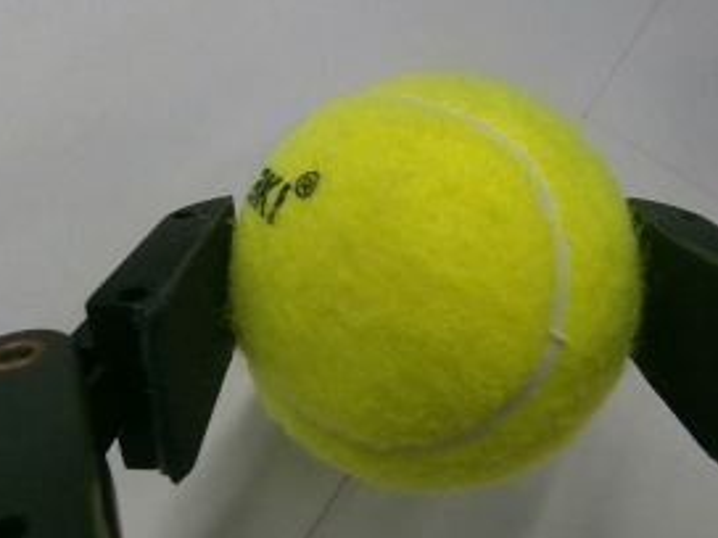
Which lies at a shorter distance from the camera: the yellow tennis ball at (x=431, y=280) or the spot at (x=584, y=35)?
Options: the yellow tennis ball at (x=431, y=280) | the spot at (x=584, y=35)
the yellow tennis ball at (x=431, y=280)
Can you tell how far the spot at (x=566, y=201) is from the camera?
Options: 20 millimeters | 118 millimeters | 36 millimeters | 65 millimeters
65 millimeters
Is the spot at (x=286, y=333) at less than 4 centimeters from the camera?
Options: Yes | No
No
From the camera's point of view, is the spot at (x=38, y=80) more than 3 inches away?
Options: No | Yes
Yes
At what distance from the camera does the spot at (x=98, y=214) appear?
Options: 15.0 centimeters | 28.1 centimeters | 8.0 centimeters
15.0 centimeters
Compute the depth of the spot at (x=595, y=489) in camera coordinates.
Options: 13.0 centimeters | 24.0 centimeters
13.0 centimeters
